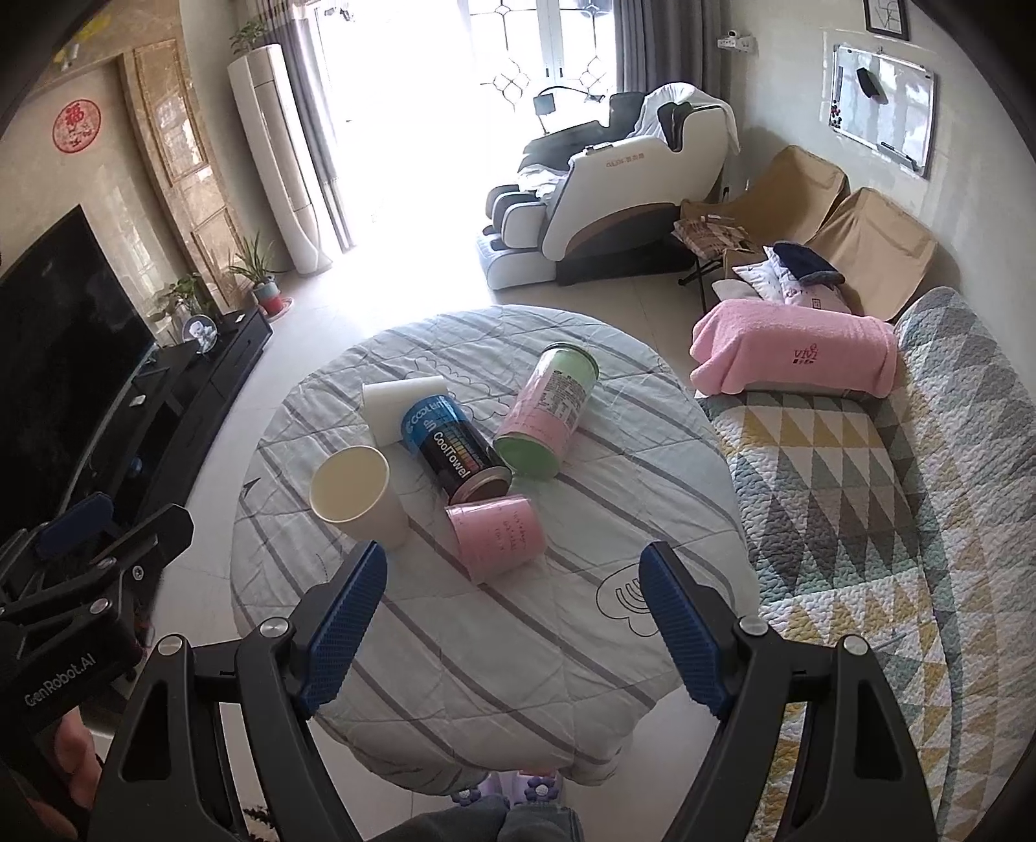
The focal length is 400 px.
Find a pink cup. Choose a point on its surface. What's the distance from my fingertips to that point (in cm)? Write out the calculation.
Where the fingertips would meet: pixel (514, 554), depth ≈ 12.9 cm
Pink cup: pixel (502, 536), depth ≈ 29.9 cm
Forward = object depth - fingertip depth = 29.9 - 12.9 = 17.0 cm
Right of the fingertips ≈ -0.8 cm
Down from the fingertips ≈ 3.4 cm
Total distance = sqrt(forward^2 + right^2 + down^2) = sqrt(17.0^2 + (-0.8)^2 + 3.4^2) = 17.4 cm
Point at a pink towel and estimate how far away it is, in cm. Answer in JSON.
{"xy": [750, 340], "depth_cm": 74.5}
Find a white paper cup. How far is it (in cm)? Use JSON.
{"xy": [354, 498], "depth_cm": 30.9}
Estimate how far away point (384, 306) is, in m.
1.920
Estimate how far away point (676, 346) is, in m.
1.524
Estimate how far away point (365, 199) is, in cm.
257.5
